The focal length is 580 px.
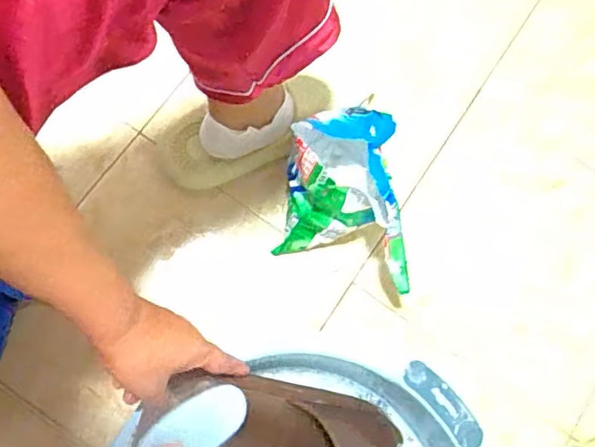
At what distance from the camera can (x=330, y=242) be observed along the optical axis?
682 mm

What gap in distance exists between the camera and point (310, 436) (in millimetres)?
535

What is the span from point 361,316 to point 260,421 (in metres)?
0.199

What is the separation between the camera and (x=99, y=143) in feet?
2.138

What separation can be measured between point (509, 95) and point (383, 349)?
0.368 m

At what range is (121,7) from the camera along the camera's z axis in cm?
33.0

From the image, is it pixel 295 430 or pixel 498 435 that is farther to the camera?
pixel 498 435

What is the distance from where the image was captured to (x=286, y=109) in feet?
2.104

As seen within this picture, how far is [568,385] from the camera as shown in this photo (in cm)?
66.1

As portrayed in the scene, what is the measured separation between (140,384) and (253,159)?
1.072 ft

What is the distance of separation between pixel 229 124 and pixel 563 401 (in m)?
0.485

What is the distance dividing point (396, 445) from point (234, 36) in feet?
1.417

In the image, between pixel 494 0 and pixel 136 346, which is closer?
pixel 136 346

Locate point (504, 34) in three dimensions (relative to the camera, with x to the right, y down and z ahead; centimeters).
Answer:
(27.7, -25.3, 77.6)

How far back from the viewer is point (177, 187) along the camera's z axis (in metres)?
0.702

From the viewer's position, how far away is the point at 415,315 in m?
0.693

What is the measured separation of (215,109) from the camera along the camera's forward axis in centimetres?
60.6

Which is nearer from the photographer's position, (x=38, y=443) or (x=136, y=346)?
(x=136, y=346)

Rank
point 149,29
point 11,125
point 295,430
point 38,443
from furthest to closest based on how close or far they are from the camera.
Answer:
point 38,443 → point 295,430 → point 149,29 → point 11,125

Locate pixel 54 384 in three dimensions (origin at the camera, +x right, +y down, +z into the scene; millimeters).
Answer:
(-264, 175, 630)

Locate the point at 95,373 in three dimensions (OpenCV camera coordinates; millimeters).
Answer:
(-222, 165, 637)

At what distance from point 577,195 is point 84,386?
0.627 m

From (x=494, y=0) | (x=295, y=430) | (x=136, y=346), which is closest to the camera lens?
(x=136, y=346)
